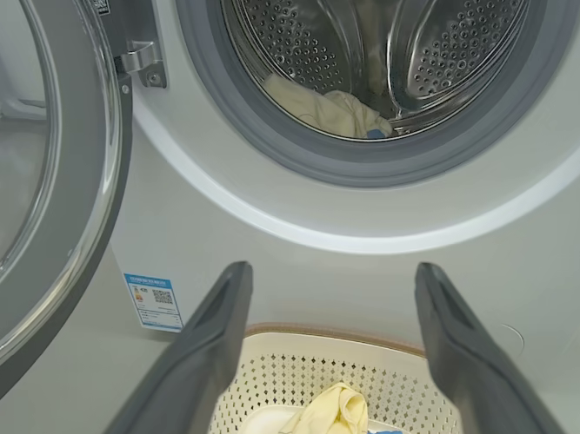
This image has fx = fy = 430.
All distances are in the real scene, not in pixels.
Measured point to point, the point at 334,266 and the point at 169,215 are 19.4 cm apart.
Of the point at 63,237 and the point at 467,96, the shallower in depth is the point at 63,237.
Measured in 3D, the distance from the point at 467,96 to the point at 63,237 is 35.6 cm.
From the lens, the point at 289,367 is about 51.3 cm away.
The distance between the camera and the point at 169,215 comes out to 49.0 cm.
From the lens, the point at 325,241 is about 47.7 cm away.
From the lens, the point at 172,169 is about 44.9 cm away.
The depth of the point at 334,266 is 48.8 cm.
